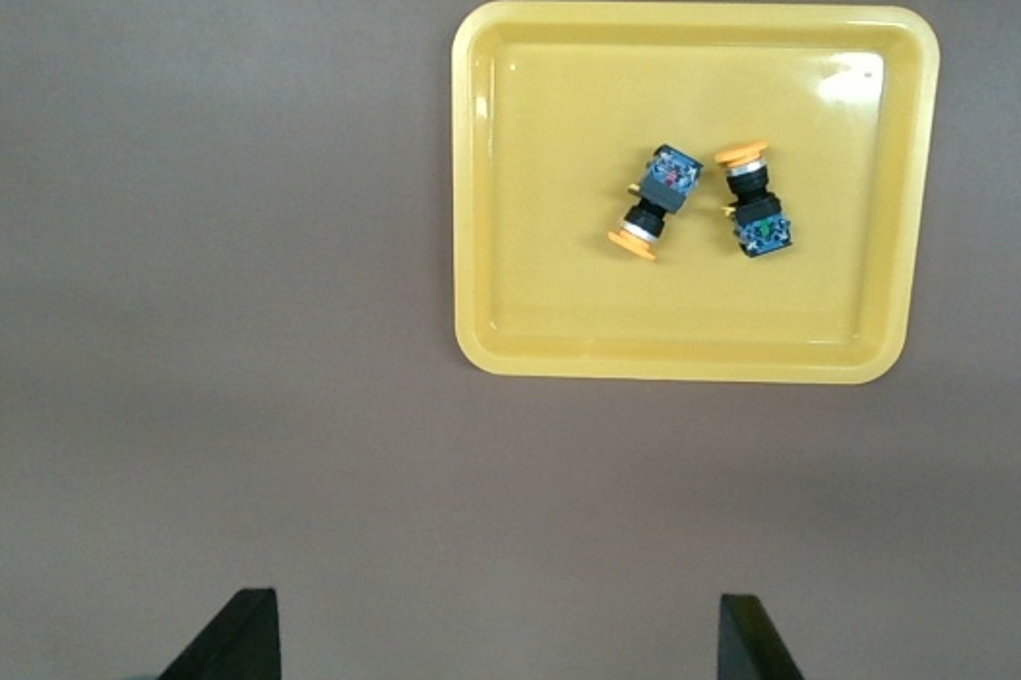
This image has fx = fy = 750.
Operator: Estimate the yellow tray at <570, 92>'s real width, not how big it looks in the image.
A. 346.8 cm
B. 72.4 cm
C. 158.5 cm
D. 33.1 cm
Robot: D
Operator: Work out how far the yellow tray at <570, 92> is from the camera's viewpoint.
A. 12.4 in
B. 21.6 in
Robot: B
